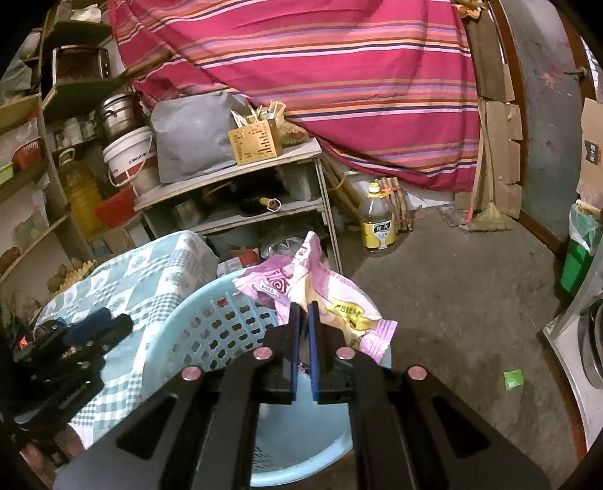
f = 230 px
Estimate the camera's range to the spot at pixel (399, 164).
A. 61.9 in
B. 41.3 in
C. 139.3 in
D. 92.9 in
B
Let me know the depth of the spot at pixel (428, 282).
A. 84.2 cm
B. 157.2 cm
A
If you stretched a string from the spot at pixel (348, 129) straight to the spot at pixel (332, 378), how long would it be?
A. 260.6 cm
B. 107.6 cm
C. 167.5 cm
B
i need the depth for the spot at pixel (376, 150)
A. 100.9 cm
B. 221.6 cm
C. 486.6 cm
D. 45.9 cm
A
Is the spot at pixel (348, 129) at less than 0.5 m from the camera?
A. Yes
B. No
B
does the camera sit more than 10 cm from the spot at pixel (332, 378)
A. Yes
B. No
B
